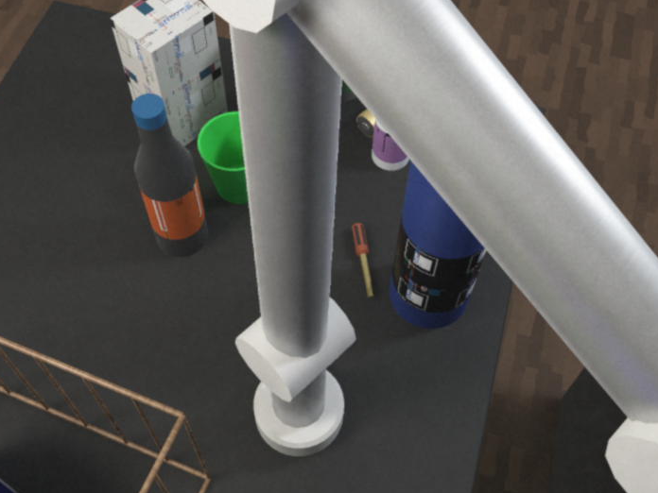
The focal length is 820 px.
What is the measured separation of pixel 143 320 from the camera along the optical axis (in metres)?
0.90

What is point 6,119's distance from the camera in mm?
1041

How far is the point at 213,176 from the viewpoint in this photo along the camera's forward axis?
36.84 inches

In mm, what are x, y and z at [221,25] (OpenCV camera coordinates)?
(-311, -644, 2384)

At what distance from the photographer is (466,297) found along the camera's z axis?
869 mm

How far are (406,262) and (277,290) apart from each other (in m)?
0.28

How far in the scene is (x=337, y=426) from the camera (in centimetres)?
81.5

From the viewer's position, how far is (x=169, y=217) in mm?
870

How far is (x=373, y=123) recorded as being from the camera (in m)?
1.01

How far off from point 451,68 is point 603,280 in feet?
0.34

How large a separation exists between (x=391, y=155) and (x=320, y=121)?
0.58m

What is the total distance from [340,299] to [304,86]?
0.56 m

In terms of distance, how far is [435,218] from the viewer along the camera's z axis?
2.360ft

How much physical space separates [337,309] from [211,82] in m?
0.42

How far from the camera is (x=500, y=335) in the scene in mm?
899

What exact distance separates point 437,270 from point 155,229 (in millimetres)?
319

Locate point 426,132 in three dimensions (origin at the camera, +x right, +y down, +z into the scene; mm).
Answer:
(38, -44, 318)

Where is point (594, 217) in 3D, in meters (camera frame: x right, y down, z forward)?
(0.104, -0.011, 0.325)
